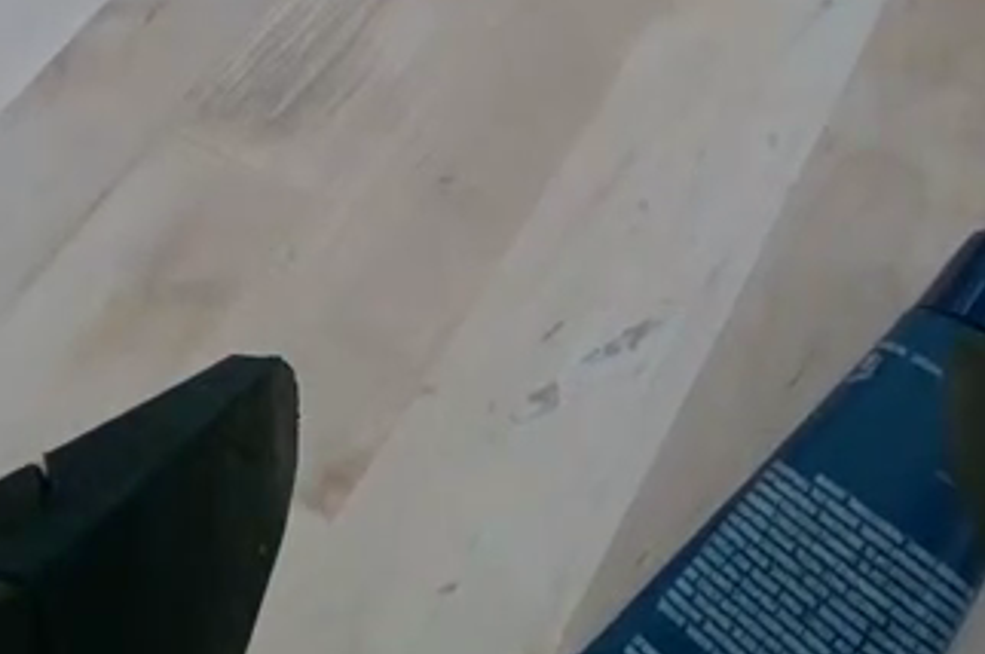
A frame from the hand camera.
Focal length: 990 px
required vertical fingertip shift to the dark blue tube at [836, 533], wrist frame = Down 4 centimetres
forward gap from the gripper tips along the tool axis to the dark blue tube at [836, 533] = 3 centimetres
the dark blue tube at [836, 533] L-R distance from jaws = Right 4 centimetres
